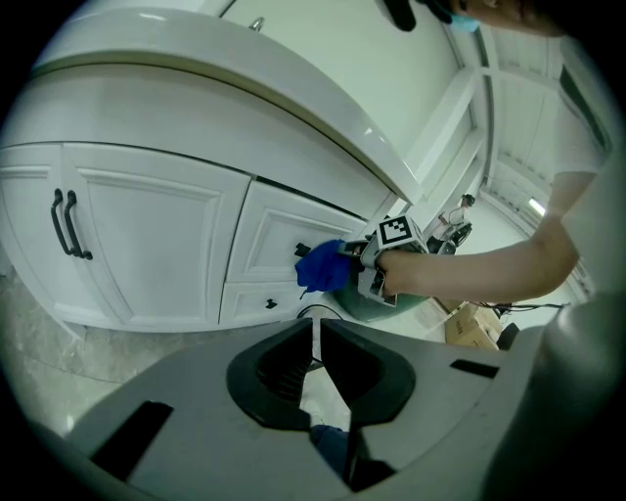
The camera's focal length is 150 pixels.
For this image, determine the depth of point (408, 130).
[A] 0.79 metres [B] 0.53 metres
[A]
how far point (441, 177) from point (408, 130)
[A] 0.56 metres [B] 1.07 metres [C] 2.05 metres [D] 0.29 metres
[B]
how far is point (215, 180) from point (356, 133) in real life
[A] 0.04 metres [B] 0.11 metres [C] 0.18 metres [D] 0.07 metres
[C]
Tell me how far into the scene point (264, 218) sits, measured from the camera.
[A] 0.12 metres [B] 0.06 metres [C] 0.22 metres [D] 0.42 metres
[C]
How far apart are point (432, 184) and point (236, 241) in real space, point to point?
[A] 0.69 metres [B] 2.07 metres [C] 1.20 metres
[B]
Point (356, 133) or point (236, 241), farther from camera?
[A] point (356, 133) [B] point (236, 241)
[B]
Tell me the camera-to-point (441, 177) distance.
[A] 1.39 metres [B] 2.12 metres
[A]
